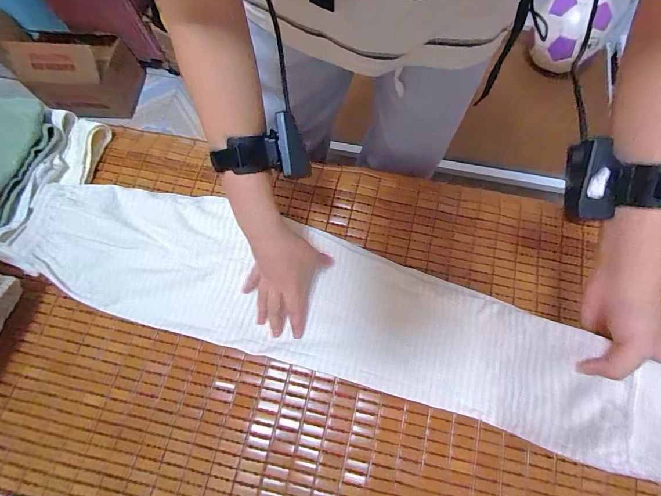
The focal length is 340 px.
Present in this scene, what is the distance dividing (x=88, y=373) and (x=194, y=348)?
147mm

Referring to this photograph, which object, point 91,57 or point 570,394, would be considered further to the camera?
point 91,57

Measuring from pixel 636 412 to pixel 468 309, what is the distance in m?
0.195

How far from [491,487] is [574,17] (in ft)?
3.819

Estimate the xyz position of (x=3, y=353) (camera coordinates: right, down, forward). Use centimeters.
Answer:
(-45.8, 15.0, 49.8)

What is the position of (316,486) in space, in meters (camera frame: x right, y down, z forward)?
(-0.016, 0.298, 0.407)

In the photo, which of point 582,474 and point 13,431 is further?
point 13,431

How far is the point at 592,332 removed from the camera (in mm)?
297

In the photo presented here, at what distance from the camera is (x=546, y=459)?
394 millimetres

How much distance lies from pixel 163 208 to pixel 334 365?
1.124 feet

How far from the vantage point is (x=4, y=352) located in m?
0.498

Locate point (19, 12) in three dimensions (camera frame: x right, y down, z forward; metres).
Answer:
(-1.041, -0.788, 1.239)

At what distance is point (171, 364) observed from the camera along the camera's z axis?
18.49 inches

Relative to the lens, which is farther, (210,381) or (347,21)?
(210,381)

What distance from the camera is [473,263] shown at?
0.491m

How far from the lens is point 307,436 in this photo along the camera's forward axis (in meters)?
0.431

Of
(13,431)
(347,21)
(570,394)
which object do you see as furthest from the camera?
(13,431)

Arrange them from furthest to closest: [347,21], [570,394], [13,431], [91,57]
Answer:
[91,57] → [13,431] → [347,21] → [570,394]

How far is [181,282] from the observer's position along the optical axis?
0.492 m

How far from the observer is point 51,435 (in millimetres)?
448

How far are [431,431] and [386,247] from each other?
259mm

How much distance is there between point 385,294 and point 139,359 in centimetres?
35.4

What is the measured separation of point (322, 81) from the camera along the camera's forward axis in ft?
1.827
